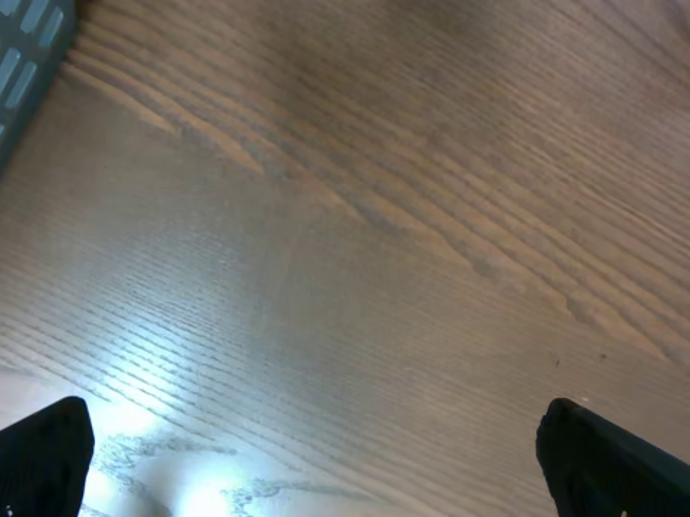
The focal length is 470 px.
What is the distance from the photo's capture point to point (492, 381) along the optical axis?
1.159ft

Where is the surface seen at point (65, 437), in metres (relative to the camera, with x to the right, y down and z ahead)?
(-0.052, 0.033, 0.083)

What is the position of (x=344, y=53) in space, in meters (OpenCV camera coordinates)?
(-0.001, -0.137, 0.312)

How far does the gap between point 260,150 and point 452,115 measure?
13.5cm

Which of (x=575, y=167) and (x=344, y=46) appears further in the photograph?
(x=575, y=167)

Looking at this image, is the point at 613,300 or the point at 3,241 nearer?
the point at 3,241

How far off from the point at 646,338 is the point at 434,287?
17.7 cm

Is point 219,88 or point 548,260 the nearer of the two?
point 219,88

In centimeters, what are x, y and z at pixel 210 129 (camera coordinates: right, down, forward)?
(-8.8, -8.4, 30.0)

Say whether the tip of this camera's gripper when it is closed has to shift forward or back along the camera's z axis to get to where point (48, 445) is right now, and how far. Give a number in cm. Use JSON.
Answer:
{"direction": "back", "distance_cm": 1.8}

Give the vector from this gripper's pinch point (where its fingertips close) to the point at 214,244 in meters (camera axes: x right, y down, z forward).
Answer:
(-0.080, -0.043, 0.212)

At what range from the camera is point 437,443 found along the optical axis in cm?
34.9

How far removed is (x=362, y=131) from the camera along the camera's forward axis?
1.048 feet

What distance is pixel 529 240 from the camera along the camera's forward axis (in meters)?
0.349

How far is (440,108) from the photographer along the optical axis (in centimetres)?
32.8

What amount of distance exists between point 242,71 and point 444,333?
229 millimetres

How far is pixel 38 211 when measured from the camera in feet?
0.934

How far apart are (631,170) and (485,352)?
0.175 metres

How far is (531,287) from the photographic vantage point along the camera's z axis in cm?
35.3

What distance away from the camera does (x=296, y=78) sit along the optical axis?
308mm

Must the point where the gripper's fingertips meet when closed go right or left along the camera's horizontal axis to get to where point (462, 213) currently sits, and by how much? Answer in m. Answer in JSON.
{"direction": "right", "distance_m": 0.090}

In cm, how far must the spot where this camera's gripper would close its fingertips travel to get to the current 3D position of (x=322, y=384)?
24.1

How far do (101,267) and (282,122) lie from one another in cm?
15.3

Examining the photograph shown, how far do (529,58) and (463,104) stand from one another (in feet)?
0.193

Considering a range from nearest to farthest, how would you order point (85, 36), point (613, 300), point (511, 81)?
point (85, 36) → point (511, 81) → point (613, 300)

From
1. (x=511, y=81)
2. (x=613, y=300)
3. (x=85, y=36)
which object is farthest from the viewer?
(x=613, y=300)

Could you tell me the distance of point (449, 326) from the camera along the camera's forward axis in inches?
13.51
